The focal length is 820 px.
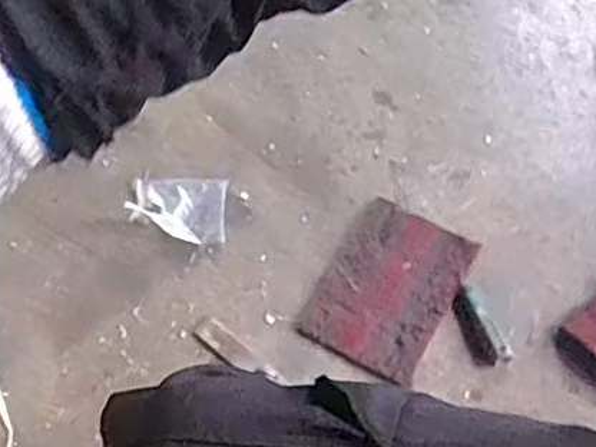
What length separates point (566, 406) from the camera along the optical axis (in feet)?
3.04

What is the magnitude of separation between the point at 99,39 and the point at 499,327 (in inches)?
31.70

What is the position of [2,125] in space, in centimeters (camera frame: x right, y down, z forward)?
(-8.5, -2.8, 23.9)

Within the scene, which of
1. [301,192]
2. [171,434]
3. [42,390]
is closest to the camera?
[171,434]

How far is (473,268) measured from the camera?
1012 mm

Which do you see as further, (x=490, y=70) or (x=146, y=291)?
(x=490, y=70)

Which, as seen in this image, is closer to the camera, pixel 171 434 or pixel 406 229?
pixel 171 434

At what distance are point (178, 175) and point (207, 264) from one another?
0.13m

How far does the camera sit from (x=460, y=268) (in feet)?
3.31

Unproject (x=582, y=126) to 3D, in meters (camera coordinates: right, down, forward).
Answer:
(0.375, -0.128, 1.075)

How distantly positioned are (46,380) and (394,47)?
2.076 feet

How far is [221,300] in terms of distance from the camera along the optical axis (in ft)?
3.32

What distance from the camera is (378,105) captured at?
112.6 cm

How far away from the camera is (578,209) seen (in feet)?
3.42

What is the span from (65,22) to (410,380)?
783 mm

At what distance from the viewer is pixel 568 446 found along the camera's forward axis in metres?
0.53

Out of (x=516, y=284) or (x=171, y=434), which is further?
(x=516, y=284)

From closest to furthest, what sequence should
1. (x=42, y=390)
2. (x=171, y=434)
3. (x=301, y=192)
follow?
1. (x=171, y=434)
2. (x=42, y=390)
3. (x=301, y=192)

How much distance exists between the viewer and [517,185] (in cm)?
106.6

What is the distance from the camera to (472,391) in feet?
3.11

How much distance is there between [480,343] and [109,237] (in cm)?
48.0

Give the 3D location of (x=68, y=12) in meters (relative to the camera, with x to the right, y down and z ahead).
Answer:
(-0.067, -0.061, 0.240)

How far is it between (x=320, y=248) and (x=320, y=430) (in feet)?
1.83
